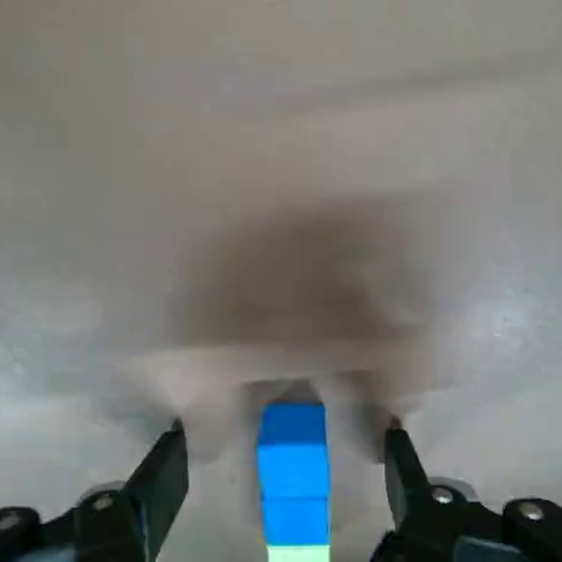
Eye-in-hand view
From the end effector fingertips to the blue cube @ [292, 450] it is 3.4cm.
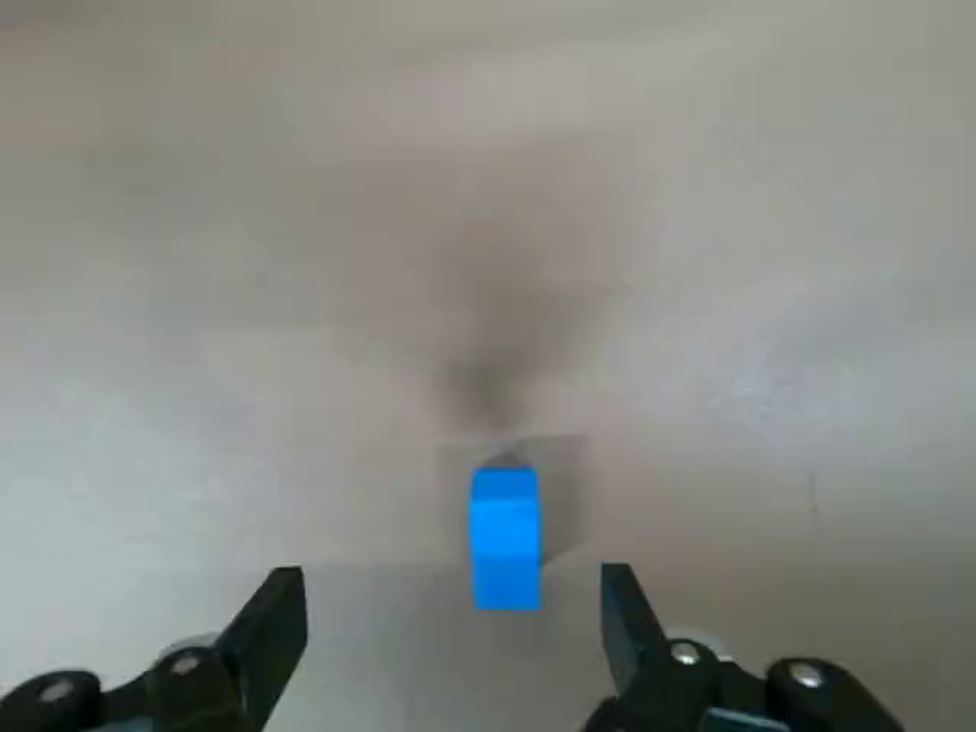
From the end effector fingertips to the blue cube @ [504, 539] it is 1.7cm.
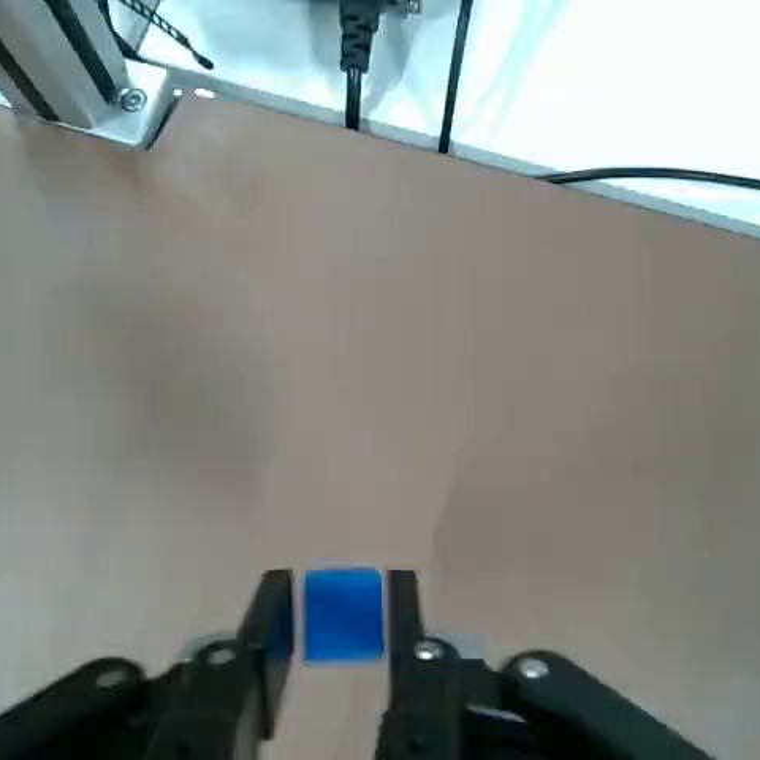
From the end effector fingertips to the small blue magnetic cube it is 0.9cm.
